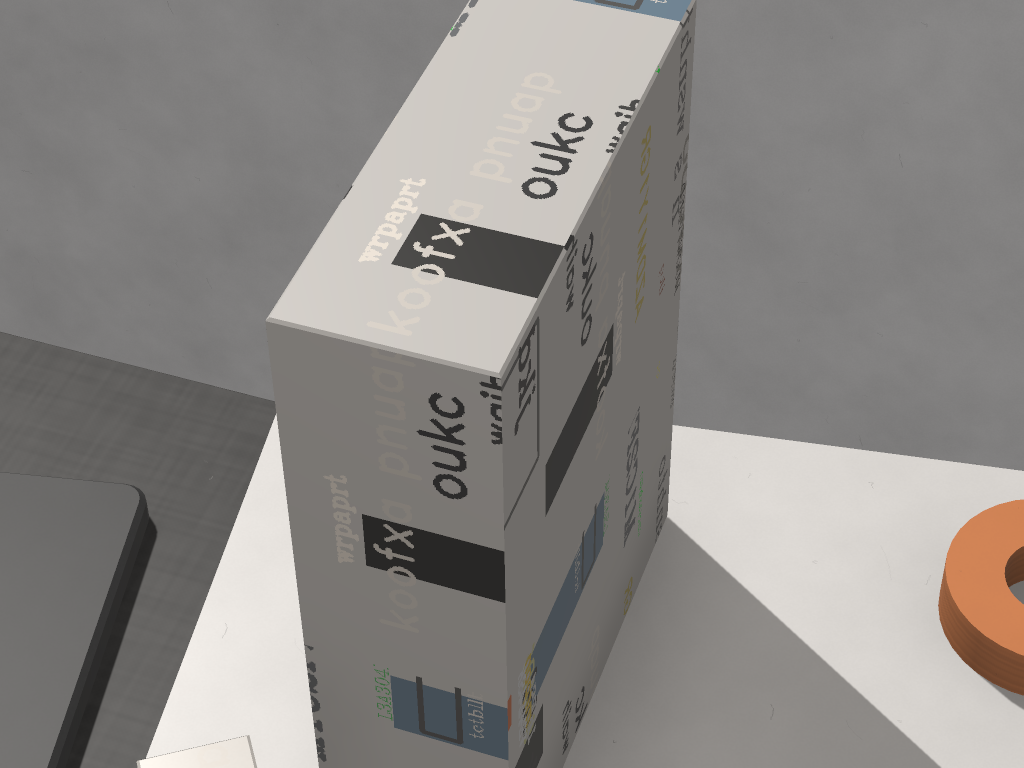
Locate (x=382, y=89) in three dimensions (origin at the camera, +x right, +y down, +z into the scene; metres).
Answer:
(-0.068, -0.154, 1.177)

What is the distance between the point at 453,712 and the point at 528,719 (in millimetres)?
28

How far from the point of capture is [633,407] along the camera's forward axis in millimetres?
669

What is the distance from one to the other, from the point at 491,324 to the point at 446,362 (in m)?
0.016

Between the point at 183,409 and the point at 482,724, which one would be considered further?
the point at 183,409

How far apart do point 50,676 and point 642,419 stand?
0.671 ft

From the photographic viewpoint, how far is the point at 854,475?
2.570ft

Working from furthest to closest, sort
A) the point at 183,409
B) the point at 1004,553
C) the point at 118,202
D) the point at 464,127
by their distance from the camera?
the point at 118,202, the point at 183,409, the point at 1004,553, the point at 464,127

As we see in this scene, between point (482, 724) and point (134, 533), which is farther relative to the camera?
point (134, 533)

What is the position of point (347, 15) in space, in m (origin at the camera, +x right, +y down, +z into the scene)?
(-0.084, -0.189, 1.151)

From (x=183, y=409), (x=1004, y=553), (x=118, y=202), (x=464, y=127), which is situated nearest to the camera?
(x=464, y=127)

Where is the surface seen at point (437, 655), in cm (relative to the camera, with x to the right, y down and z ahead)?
(-2.0, 7.2, 59.6)

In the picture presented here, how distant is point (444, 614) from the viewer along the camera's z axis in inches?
22.94

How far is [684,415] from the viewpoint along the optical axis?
1265mm

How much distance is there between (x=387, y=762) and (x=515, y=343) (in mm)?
170

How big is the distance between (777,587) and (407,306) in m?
0.259

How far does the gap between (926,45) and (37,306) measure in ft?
2.013

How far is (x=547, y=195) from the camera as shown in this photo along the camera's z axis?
22.02 inches

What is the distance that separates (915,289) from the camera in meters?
1.144

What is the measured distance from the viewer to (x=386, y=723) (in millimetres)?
626

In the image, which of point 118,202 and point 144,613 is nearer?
point 144,613

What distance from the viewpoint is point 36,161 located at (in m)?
1.308

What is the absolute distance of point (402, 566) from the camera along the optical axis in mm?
575
